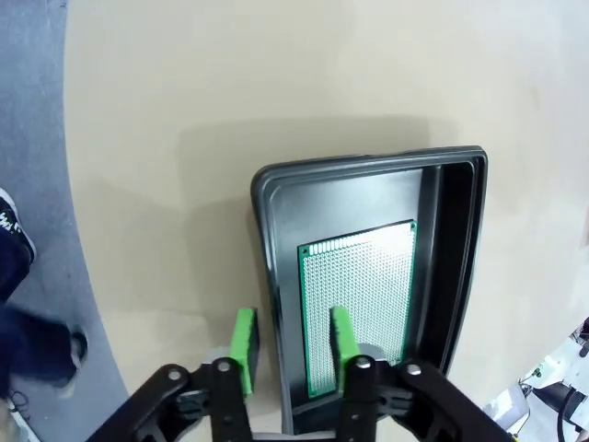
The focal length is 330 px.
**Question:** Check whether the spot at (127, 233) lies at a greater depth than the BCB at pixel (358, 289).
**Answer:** no

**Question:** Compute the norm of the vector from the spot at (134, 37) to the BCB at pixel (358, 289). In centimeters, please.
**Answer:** Roughly 18.3 centimeters in a straight line.

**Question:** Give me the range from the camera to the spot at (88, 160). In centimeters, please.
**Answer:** It's 12.4 centimeters away.

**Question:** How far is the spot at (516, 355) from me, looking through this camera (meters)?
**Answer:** About 0.359 meters from the camera.

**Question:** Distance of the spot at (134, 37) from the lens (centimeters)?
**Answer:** The camera is 11.4 centimeters from the spot at (134, 37).

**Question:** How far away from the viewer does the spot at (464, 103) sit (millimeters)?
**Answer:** Maybe 188 millimeters.

